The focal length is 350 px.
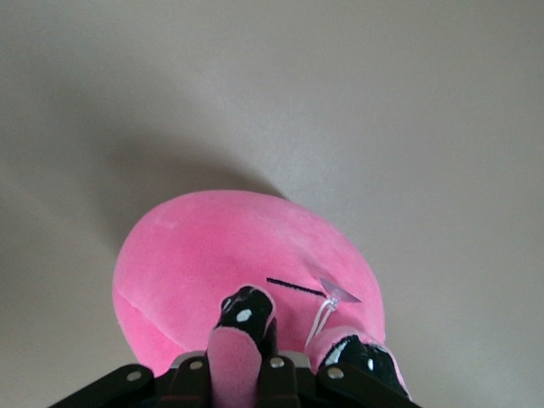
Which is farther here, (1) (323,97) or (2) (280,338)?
(1) (323,97)

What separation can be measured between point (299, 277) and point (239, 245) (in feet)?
0.15

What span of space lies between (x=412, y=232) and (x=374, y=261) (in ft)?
0.17

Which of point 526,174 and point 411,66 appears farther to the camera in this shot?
point 526,174

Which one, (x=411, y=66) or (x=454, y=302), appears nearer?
(x=411, y=66)

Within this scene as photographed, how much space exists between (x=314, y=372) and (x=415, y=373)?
357 mm

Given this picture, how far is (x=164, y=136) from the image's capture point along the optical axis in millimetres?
327

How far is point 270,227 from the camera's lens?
247 mm

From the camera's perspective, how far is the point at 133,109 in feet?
1.05

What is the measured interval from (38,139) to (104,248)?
0.12 metres

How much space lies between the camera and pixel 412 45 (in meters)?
0.34

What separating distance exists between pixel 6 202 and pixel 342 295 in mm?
320

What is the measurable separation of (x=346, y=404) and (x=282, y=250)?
0.13 metres

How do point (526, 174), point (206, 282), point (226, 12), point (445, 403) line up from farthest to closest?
1. point (445, 403)
2. point (526, 174)
3. point (226, 12)
4. point (206, 282)

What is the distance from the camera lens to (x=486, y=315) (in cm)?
40.8

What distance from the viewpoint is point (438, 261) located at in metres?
0.39

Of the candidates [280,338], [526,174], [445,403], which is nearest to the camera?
[280,338]

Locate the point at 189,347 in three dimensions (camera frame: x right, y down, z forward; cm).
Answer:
(-4.7, 8.1, 19.5)

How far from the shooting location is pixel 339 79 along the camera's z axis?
33.7cm

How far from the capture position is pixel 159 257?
0.24 metres

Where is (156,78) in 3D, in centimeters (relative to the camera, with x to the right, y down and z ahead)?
(-10.5, -11.4, 31.7)

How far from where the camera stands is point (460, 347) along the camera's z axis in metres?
0.41

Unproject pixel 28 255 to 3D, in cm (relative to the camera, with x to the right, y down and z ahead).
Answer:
(-23.6, 5.0, 33.3)
